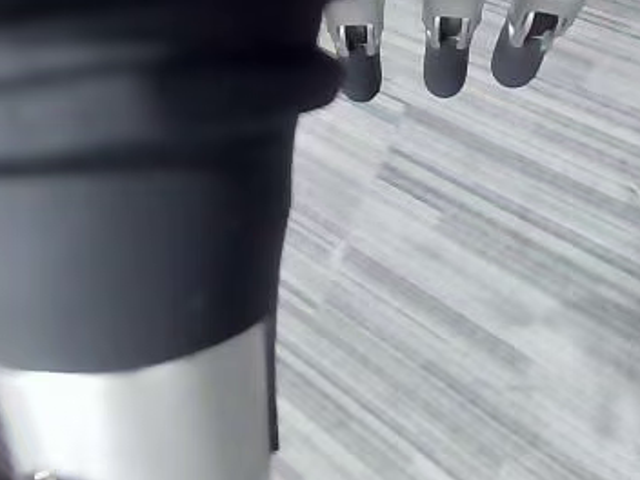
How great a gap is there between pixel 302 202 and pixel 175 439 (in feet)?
2.176

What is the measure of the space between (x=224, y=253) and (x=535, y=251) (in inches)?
21.86

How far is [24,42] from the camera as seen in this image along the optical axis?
5.4cm

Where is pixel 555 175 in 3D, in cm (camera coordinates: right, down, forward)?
(25.0, -6.9, 55.7)

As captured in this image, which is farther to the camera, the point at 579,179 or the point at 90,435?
the point at 579,179

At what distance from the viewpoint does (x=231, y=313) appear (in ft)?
0.235

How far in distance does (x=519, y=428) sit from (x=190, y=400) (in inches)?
22.97

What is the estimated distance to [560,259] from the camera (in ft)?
1.822

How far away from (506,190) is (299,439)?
407 millimetres

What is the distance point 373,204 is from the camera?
67.3 centimetres

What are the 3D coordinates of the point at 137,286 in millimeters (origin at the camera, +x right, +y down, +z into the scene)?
(-21, 5, 66)

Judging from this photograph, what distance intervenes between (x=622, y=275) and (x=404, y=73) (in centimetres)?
34.1

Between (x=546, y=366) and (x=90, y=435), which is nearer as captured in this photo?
(x=90, y=435)

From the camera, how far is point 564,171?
1.813 ft

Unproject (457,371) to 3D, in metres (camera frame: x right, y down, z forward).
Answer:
(0.155, 0.148, 0.611)

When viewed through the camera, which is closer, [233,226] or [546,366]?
[233,226]

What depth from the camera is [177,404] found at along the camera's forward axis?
0.071 metres

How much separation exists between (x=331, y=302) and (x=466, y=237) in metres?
0.194

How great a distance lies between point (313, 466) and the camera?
0.706 meters

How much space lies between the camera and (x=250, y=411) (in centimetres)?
7.7

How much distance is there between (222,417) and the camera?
0.244ft
